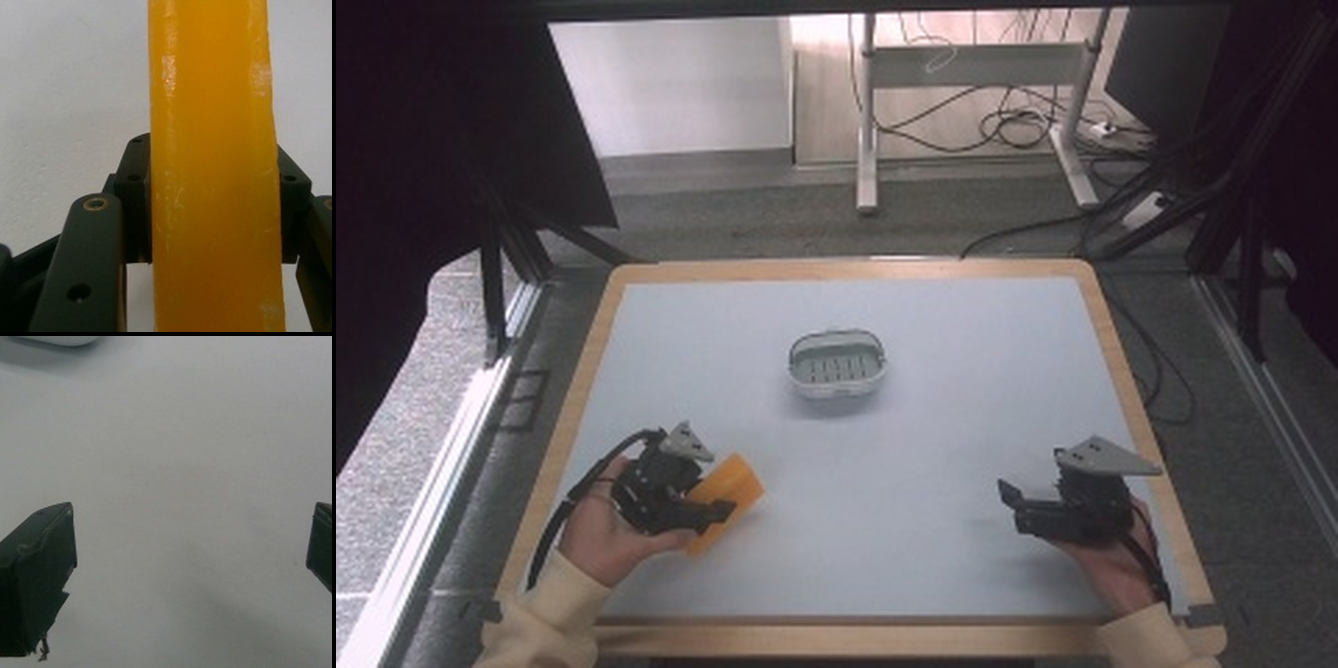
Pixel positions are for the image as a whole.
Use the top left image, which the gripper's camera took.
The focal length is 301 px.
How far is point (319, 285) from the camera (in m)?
0.071
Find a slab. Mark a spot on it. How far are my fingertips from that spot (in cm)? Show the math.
Where the fingertips would meet: pixel (193, 153), depth ≈ 10.8 cm
Slab: pixel (212, 166), depth ≈ 7.5 cm
Ahead = object depth − fingertip depth = 7.5 − 10.8 = -3.3 cm
Right of the fingertips ≈ 0.3 cm
Down from the fingertips ≈ 0.5 cm
Total distance = √(ahead² + right² + down²) = √((-3.3)² + 0.3² + 0.5²) = 3.4 cm
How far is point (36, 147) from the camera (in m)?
0.164
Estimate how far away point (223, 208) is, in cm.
7.4
